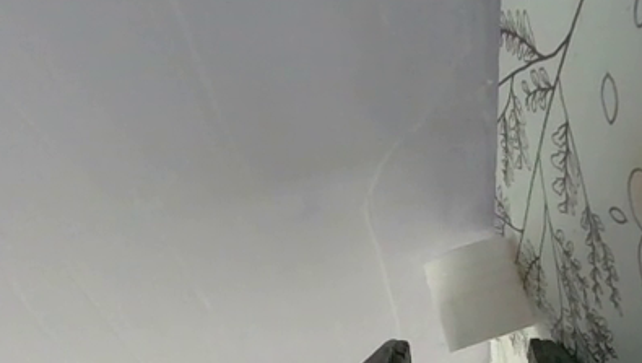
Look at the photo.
Question: For the surface at column 280, row 28 and the surface at column 332, row 228, whose distance to the camera is larger?
(1) the surface at column 332, row 228
(2) the surface at column 280, row 28
Answer: (1)

Question: From this vantage point, how far off is the surface at column 151, row 5?
(1) 6.2 centimeters
(2) 10.9 centimeters
(3) 3.5 centimeters
(4) 19.1 centimeters
Answer: (2)

Question: If I drew a straight line from the surface at column 244, row 207 to the surface at column 332, row 228, how long would it be?
Answer: 2.0 centimeters

Question: How much further away from here is the surface at column 399, row 227 than the surface at column 338, row 8?
(1) 2.3 centimeters
(2) 4.2 centimeters
Answer: (2)

